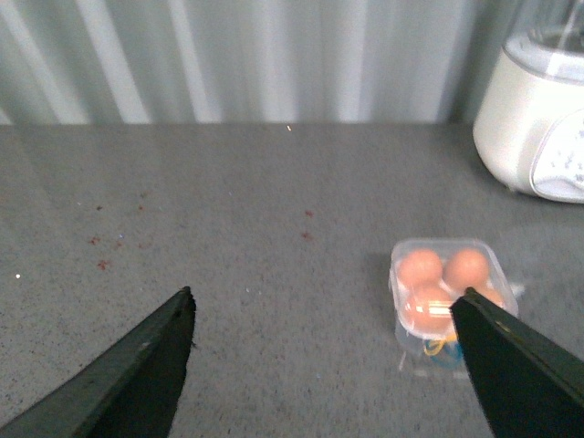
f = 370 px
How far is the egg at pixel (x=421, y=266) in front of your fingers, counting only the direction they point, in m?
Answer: 0.205
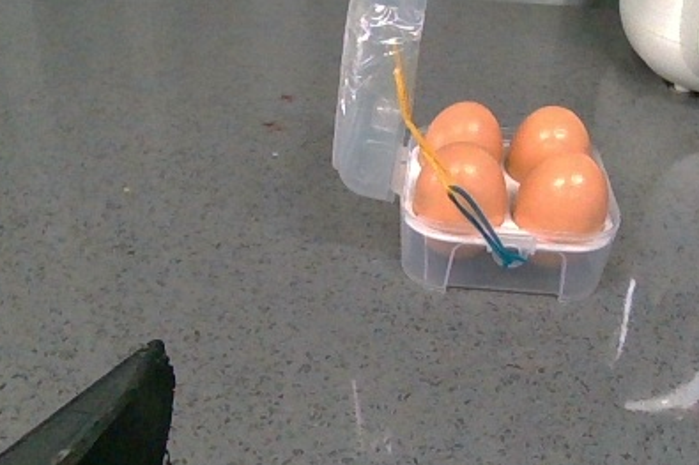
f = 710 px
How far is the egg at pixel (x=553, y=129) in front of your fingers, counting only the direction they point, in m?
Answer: 0.243
